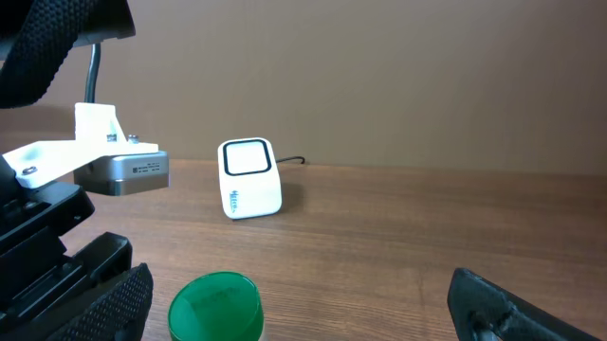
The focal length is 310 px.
- I'm about to grab the white scanner. How wide is it? A rough figure will do. Spell it out.
- ninety millimetres
- How far back from the lens is the white scanner? A rough figure will do. Spell it out.
- four hundred sixty-six millimetres
